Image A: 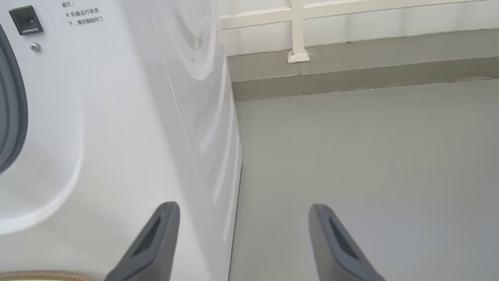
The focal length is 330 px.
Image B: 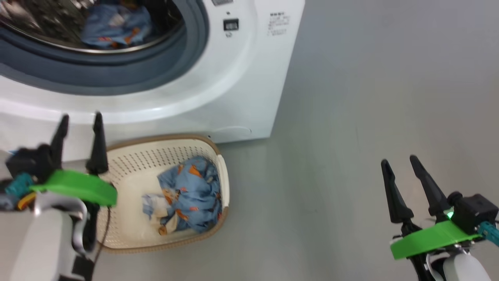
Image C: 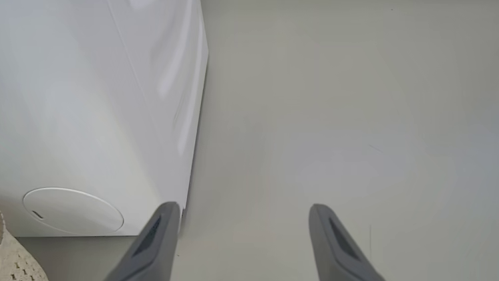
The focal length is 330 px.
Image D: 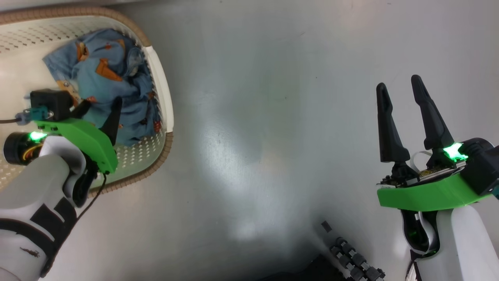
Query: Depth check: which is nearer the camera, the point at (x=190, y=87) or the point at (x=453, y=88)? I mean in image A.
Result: point at (x=190, y=87)
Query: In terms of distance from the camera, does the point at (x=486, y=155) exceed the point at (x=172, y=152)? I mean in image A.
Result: Yes.
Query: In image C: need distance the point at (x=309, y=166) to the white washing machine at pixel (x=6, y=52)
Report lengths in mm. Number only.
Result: 372
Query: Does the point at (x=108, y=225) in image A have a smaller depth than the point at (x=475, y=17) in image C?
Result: Yes.
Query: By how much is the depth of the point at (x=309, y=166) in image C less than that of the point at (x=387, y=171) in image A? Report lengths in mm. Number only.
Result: 253
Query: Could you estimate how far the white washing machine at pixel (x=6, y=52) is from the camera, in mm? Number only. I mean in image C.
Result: 202
